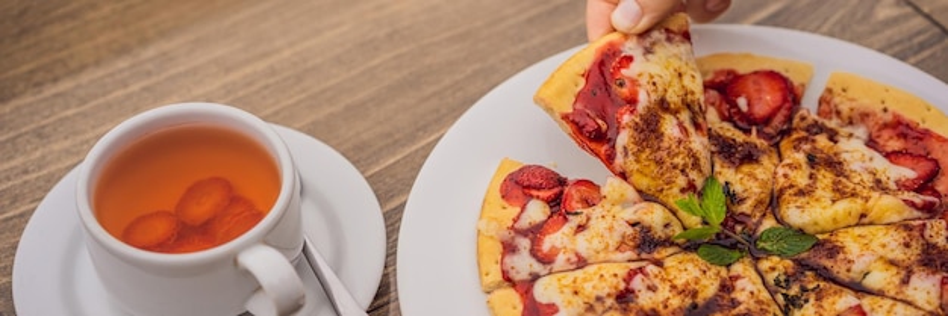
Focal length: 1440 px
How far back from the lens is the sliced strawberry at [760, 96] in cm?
Around 78.1 cm

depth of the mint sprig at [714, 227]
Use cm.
Around 71.2 cm

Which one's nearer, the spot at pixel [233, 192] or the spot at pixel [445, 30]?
The spot at pixel [233, 192]

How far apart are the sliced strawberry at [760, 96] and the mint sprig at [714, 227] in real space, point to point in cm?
Around 10.4 cm

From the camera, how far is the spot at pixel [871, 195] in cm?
Around 73.1 cm

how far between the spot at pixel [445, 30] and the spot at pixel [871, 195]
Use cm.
Around 28.0 cm

